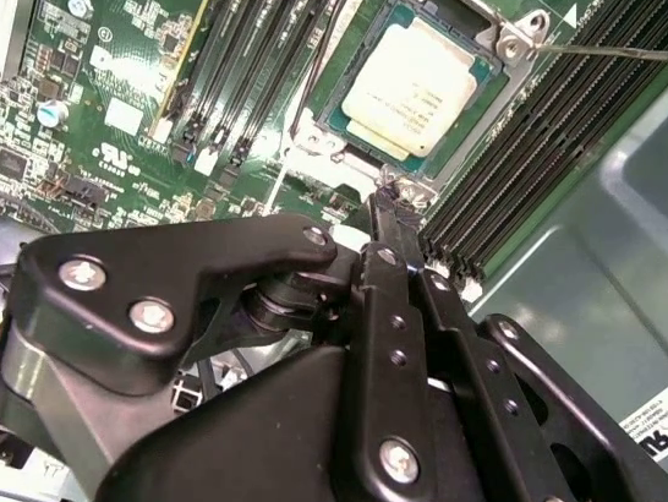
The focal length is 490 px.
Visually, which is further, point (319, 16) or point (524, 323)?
point (524, 323)

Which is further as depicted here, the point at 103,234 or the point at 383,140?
the point at 383,140

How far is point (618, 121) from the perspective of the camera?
201mm

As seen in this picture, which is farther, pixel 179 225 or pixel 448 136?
pixel 448 136

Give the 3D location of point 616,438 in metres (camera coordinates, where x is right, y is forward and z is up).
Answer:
(0.057, 0.096, -0.038)

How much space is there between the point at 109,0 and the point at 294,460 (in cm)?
18.2

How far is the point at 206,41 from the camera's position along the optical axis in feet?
0.602

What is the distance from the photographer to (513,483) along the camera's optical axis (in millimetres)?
68

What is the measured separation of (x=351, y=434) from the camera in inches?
2.55

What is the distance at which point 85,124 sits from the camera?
0.666 ft

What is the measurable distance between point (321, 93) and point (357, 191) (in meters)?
0.047

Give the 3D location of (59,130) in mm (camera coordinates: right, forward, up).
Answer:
(-115, 205, 51)

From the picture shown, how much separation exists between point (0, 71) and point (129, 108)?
46mm

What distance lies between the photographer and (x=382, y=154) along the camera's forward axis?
205mm

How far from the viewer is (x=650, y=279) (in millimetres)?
165

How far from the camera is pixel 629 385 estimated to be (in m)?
0.155

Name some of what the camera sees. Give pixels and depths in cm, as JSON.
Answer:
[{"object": "cpu", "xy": [416, 82], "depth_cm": 18.5}, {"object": "thin metal locking lever", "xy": [616, 52], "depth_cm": 14.1}]

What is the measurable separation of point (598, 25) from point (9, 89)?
0.230 m
